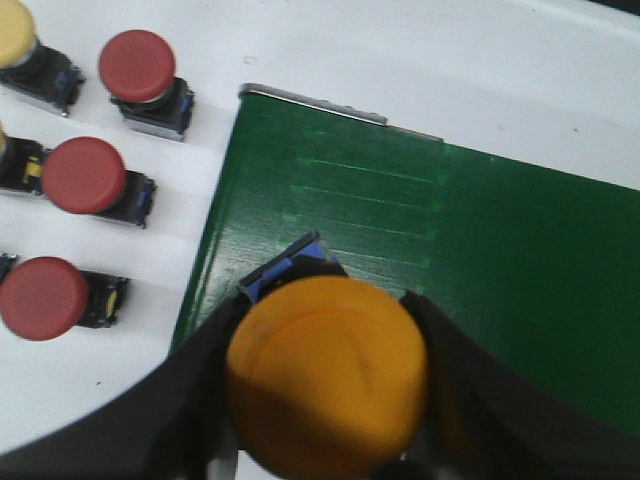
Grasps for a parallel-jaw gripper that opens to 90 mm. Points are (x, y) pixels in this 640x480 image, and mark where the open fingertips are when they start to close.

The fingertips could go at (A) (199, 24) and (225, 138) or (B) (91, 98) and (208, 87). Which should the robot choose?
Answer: B

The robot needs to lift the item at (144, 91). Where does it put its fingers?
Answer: [[99, 112], [199, 65]]

